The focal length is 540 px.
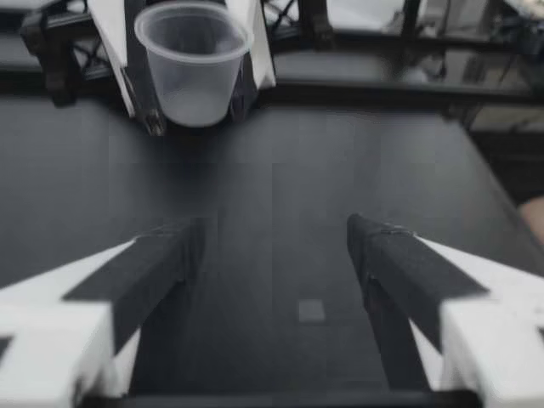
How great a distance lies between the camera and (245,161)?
51.1 cm

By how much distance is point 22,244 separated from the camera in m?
0.403

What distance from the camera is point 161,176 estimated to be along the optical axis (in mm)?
481

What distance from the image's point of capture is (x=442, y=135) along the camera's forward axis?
582 millimetres

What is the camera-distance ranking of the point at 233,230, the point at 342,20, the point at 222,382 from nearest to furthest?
the point at 222,382 < the point at 233,230 < the point at 342,20

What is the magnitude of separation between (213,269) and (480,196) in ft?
0.856

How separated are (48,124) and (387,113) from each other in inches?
13.92

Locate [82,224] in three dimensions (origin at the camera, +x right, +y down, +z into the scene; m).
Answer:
(-0.162, 0.019, 0.424)

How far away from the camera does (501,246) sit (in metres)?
0.452

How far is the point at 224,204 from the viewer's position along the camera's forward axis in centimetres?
46.0

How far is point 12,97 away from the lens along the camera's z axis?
55.6 cm

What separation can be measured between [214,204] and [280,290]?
107 millimetres

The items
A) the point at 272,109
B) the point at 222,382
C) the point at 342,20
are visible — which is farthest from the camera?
the point at 342,20

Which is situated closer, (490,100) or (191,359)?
(191,359)

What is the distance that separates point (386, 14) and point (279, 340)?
607 mm

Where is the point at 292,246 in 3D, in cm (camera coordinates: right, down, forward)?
(0.3, 3.6, 42.9)

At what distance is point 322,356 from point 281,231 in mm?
120

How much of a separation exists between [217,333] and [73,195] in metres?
0.185

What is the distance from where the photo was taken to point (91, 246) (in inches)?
16.08

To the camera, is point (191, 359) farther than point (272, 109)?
No

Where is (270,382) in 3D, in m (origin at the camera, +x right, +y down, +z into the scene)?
(-0.011, 0.112, 0.334)

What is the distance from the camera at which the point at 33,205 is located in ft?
1.432
